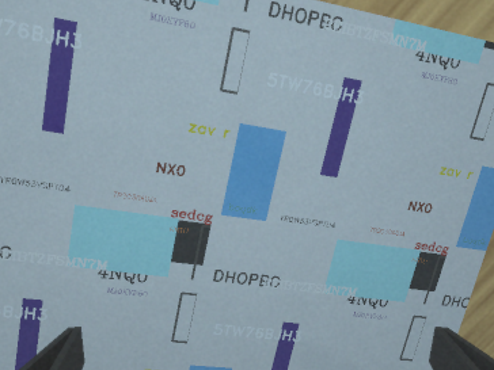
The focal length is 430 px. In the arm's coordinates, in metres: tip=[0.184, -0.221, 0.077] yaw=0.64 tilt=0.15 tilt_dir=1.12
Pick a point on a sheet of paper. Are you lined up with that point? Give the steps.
Sheet of paper: pixel (208, 178)
Where the gripper would land: (224, 241)
Error right in the picture ≈ -0.006 m
Error up in the picture ≈ 0.026 m
Picture right, in the arm's axes = (cos(yaw), sin(yaw)) = (cos(0.64), sin(0.64)) = (0.802, 0.597)
Picture up, in the arm's axes = (-sin(yaw), cos(yaw)) = (-0.597, 0.802)
Move = error right × picture right + error up × picture up = -0.006 × (0.802, 0.597) + 0.026 × (-0.597, 0.802) = (-0.020, 0.017) m
Goal = tip + move = (0.184, -0.221) + (-0.020, 0.017) = (0.164, -0.204) m
Distance to move = √((-0.020)² + 0.017²) = 0.026 m
Lined up (within 0.02 m)? 0.026 ≥ 0.02, so no
